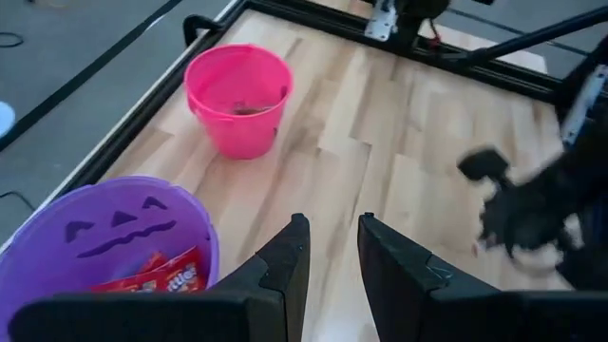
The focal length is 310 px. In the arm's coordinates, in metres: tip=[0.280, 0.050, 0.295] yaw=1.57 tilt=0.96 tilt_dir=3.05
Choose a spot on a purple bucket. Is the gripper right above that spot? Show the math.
Purple bucket: at (87, 241)
Where the gripper would land: (281, 338)
Gap right in the picture ≈ -0.212 m
Gap up in the picture ≈ 0.077 m
Picture right, in the arm's axes = (cos(yaw), sin(yaw)) = (cos(1.57), sin(1.57)) = (0.001, 1.000)
Picture up, in the arm's axes = (-sin(yaw), cos(yaw)) = (-1.000, 0.001)
Move = gap right × picture right + gap up × picture up = -0.212 × (0.001, 1.000) + 0.077 × (-1.000, 0.001) = (-0.077, -0.212) m
New position = tip + move = (0.280, 0.050) + (-0.077, -0.212) = (0.203, -0.162) m
Distance to move = √((-0.077)² + (-0.212)²) = 0.226 m
Lined up (within 0.02 m)? 0.226 ≥ 0.02, so no
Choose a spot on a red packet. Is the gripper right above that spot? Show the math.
Red packet: at (186, 279)
Where the gripper would land: (281, 338)
Gap right in the picture ≈ -0.113 m
Gap up in the picture ≈ 0.054 m
Picture right, in the arm's axes = (cos(yaw), sin(yaw)) = (cos(1.57), sin(1.57)) = (0.001, 1.000)
Picture up, in the arm's axes = (-sin(yaw), cos(yaw)) = (-1.000, 0.001)
Move = gap right × picture right + gap up × picture up = -0.113 × (0.001, 1.000) + 0.054 × (-1.000, 0.001) = (-0.054, -0.113) m
New position = tip + move = (0.280, 0.050) + (-0.054, -0.113) = (0.226, -0.063) m
Distance to move = √((-0.054)² + (-0.113)²) = 0.125 m
Lined up (within 0.02 m)? 0.125 ≥ 0.02, so no
